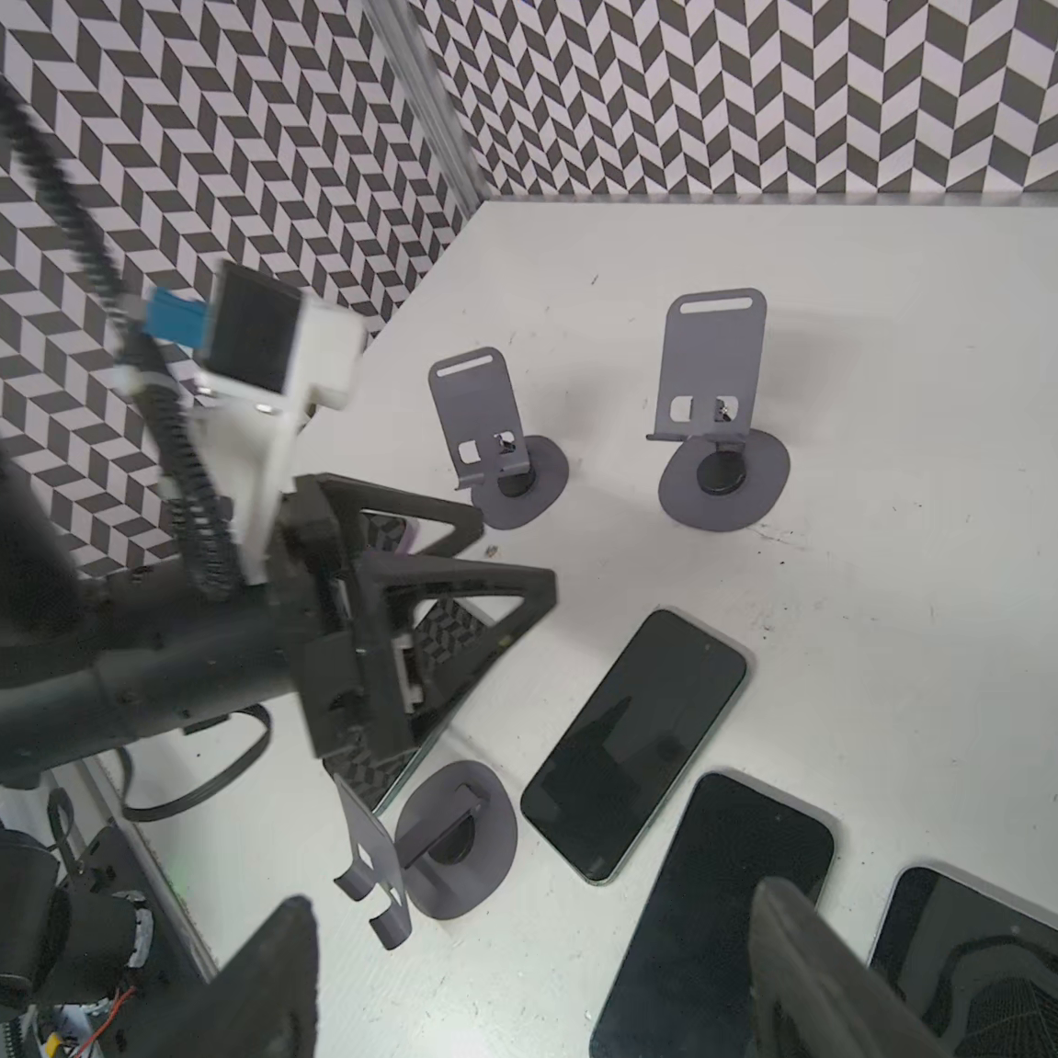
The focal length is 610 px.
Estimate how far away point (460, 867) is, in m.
0.365
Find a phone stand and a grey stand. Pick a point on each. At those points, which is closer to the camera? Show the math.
Phone stand: pixel (442, 867), depth ≈ 37.0 cm
Grey stand: pixel (723, 480), depth ≈ 41.4 cm
Comparison: 37.0 < 41.4
Closer to the camera: phone stand
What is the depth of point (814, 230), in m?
0.499
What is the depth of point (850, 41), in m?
0.434
